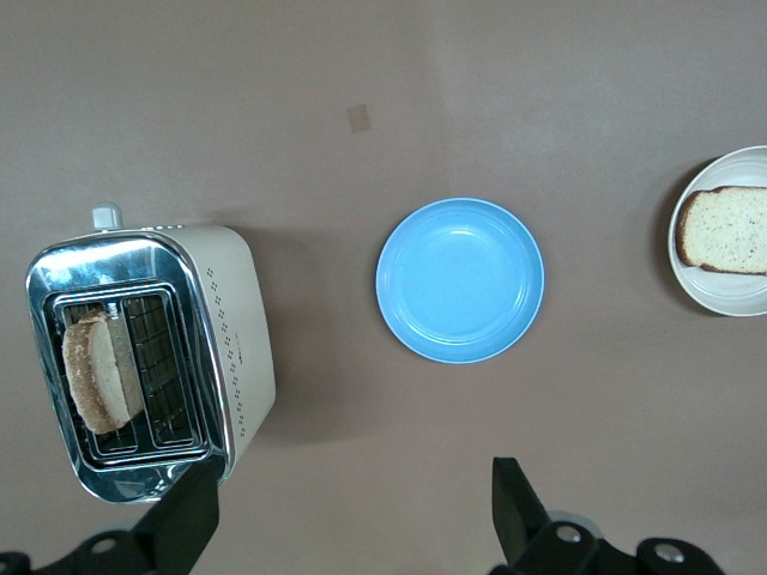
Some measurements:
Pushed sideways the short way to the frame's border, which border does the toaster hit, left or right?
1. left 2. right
1. left
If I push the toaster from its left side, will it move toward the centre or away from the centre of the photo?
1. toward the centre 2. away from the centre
1. toward the centre
